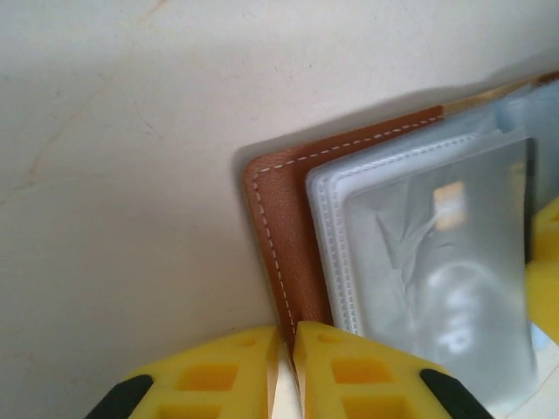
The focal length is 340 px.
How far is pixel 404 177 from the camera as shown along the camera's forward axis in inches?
3.41

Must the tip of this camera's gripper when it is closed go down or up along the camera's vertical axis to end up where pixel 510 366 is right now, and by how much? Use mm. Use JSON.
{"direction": "down", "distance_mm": 18}

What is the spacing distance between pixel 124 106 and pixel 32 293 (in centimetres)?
4.0

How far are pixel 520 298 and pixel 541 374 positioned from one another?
0.079 meters

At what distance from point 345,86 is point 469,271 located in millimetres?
64

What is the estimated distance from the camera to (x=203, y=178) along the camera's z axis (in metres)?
0.075

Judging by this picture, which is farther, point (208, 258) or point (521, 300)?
point (521, 300)

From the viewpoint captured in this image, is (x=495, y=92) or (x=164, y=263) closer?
(x=164, y=263)

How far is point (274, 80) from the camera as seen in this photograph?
0.076 metres

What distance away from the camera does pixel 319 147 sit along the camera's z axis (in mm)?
82

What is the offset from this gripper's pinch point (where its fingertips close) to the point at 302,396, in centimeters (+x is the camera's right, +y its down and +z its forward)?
(0.5, 1.6, -0.2)

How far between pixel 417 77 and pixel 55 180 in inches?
3.51

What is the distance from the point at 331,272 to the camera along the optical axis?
0.284 feet

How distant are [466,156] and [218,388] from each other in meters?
0.083

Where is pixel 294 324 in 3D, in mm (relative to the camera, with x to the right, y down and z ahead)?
(4, 30, 89)

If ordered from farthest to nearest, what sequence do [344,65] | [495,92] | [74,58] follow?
[495,92] > [344,65] > [74,58]

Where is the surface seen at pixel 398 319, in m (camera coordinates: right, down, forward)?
(0.033, 0.031, 0.096)

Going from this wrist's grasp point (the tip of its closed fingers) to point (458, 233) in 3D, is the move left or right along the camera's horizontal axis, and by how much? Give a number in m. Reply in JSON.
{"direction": "right", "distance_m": 0.048}

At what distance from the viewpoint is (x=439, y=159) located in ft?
0.291

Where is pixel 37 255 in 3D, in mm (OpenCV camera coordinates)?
(-46, 9, 65)

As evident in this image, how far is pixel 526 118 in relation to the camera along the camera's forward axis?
0.323 feet

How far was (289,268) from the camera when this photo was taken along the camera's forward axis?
0.279 ft

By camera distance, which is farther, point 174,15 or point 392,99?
point 392,99

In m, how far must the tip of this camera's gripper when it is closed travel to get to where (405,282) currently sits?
0.036

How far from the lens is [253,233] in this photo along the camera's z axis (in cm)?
8.2

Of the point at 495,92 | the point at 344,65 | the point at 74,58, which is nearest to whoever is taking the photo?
the point at 74,58

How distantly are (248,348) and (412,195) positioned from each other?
0.055 m
